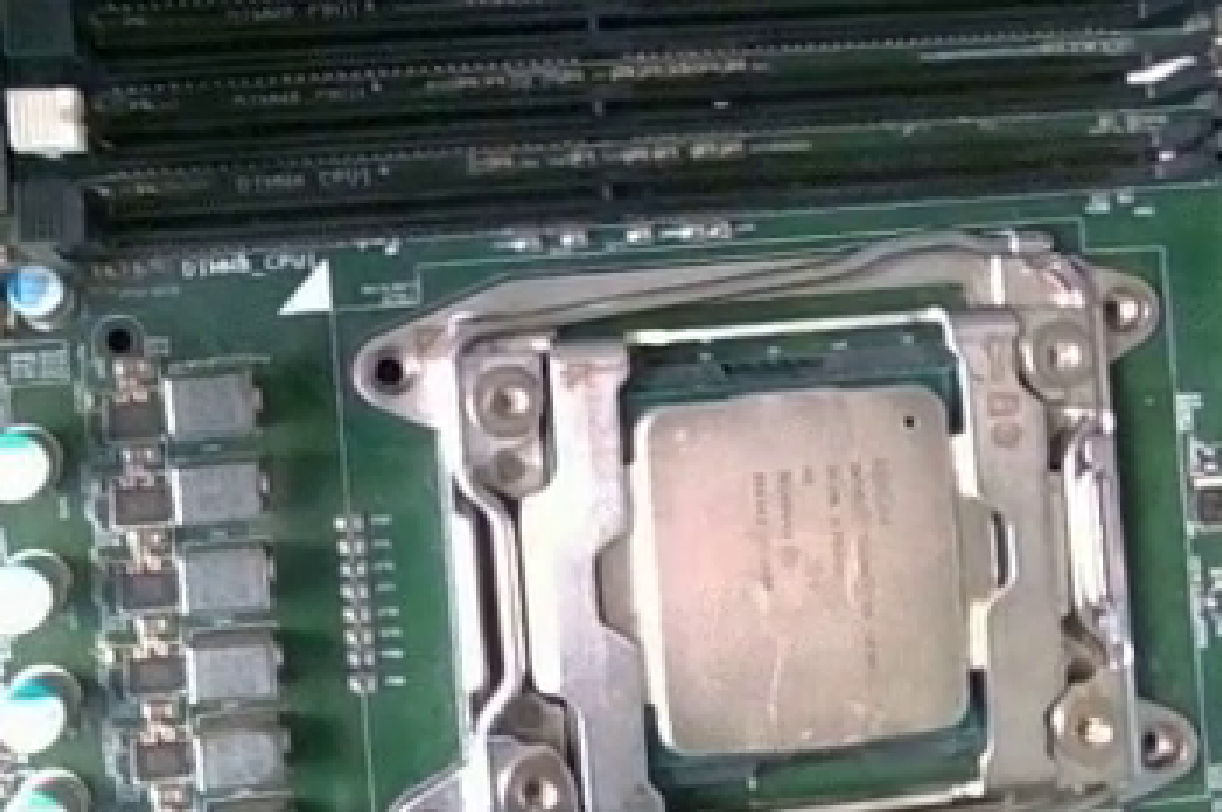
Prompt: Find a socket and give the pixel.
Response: (484, 533)

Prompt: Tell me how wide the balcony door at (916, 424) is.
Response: I don't see any balcony door in this image.

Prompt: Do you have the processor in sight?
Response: yes

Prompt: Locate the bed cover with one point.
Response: I can't spot any bed cover.

